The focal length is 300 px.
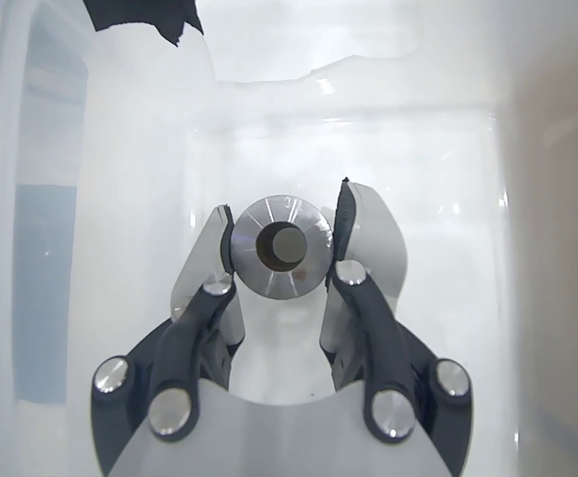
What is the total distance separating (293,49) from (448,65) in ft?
0.21

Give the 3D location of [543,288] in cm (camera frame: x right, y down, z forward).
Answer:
(11.4, 2.3, 12.6)

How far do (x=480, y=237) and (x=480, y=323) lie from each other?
4.3 cm

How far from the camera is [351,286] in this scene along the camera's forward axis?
8.8 cm

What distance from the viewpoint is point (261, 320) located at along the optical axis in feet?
0.52

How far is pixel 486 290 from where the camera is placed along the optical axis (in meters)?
0.14

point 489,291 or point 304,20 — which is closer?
point 304,20

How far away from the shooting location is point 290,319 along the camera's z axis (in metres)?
0.16

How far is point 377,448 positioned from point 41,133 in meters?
0.11

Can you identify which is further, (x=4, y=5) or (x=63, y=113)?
(x=63, y=113)

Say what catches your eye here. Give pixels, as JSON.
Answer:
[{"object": "clear plastic bin", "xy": [559, 79]}]

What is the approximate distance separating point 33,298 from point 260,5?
10.4cm

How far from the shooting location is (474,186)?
5.72 inches

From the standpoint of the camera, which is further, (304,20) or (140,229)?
(140,229)

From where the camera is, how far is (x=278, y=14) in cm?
8.3

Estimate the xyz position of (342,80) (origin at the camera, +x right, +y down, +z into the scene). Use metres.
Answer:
(0.023, -0.070, 0.123)

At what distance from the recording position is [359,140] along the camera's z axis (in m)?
0.15

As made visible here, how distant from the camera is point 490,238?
14.5 centimetres
